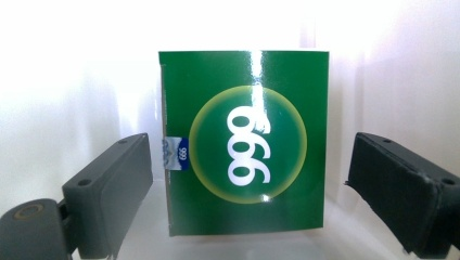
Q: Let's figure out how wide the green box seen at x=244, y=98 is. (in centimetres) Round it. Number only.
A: 7
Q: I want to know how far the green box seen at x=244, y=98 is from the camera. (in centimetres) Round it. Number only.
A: 10
